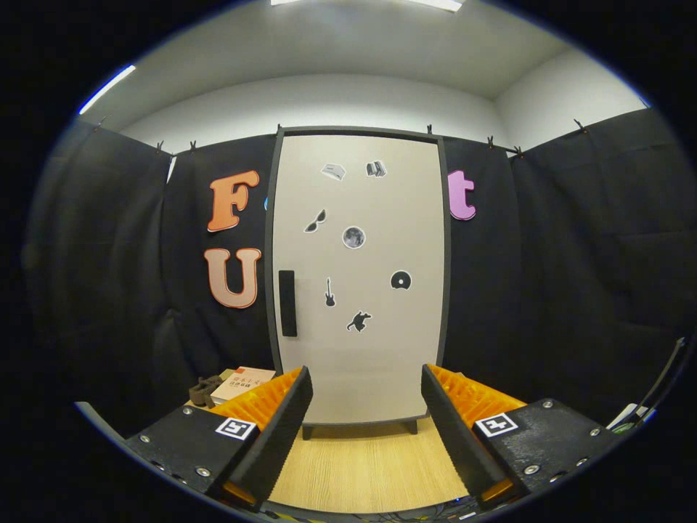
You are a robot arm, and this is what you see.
**Question:** What is the distance between the shoe cabinet at (358, 363) and the dark shoe at (205, 390), measured point to point?
**Answer:** 61.9 cm

**Question:** Pixel (457, 316) or the shoe cabinet at (358, 363), which one's closer?
**Answer:** the shoe cabinet at (358, 363)

**Question:** Could you work out the distance between pixel (282, 277) and the box at (242, 383)?
**Answer:** 53.2 cm

